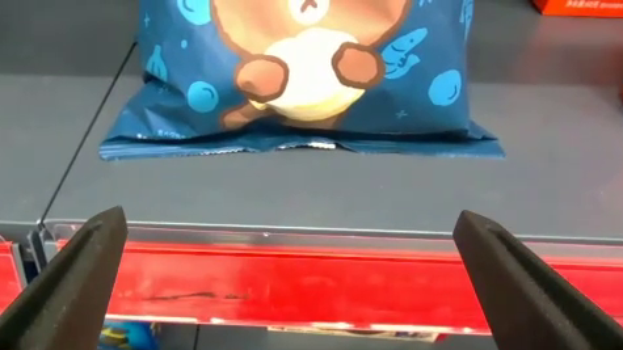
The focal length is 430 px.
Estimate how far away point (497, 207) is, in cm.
20.5
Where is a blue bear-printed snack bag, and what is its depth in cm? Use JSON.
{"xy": [278, 74], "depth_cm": 19.7}
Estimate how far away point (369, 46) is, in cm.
19.0
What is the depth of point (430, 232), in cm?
19.4
